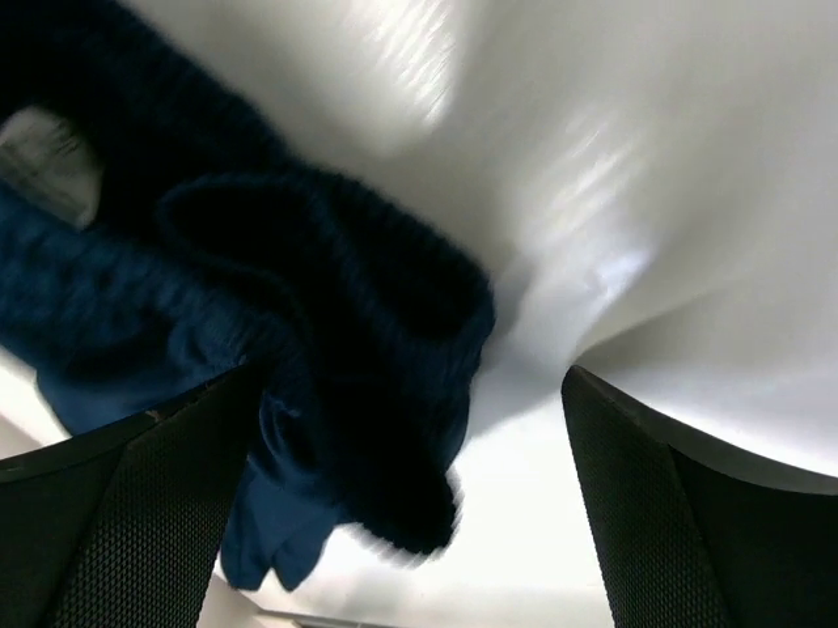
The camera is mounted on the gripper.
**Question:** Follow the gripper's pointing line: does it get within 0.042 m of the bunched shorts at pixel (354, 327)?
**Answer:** yes

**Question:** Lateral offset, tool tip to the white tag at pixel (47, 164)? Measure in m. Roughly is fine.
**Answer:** Probably 0.09 m to the left.

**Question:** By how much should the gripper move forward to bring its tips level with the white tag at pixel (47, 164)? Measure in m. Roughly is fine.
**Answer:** I'd say 0.03 m.

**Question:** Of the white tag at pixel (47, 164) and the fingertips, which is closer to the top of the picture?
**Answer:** The white tag at pixel (47, 164) is nearer the top of the picture than the fingertips.

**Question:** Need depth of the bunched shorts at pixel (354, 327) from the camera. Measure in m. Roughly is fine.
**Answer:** It's about 0.14 m away.

